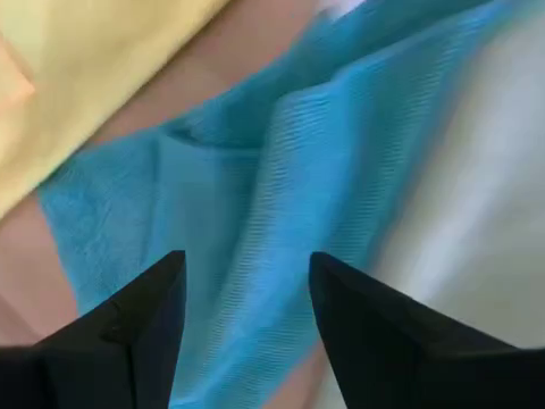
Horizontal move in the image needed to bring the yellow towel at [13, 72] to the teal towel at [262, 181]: right.
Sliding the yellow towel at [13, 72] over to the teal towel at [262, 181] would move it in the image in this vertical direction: down.
